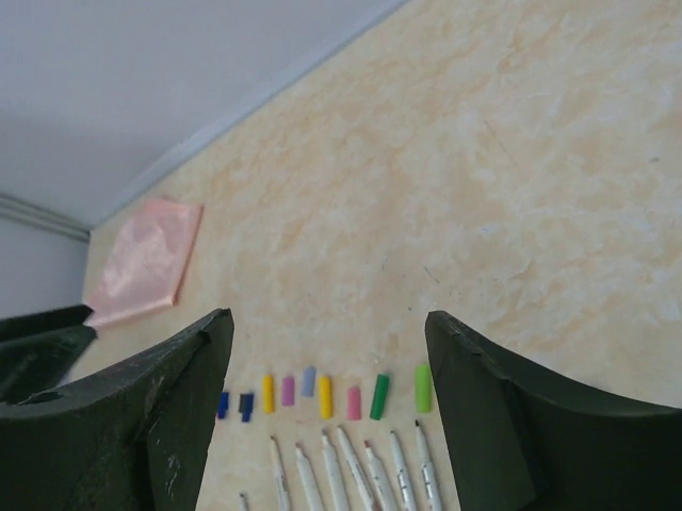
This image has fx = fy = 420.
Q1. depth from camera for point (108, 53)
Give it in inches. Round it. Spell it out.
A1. twenty-four inches

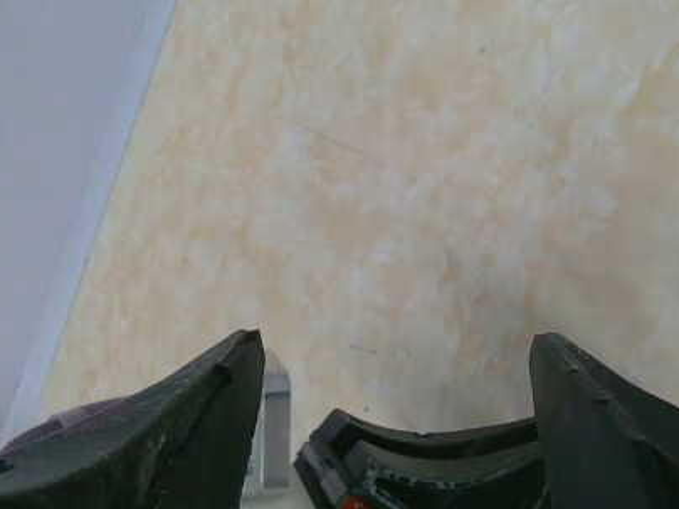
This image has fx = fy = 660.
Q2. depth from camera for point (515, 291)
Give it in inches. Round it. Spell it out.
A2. fourteen inches

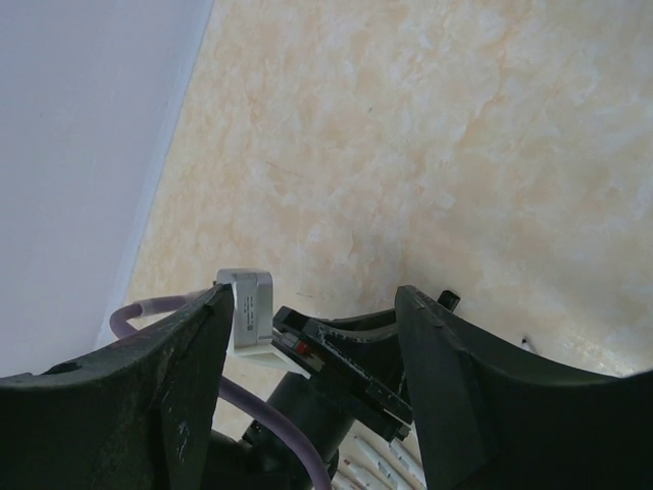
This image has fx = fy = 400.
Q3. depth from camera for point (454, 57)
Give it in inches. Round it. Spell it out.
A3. thirteen inches

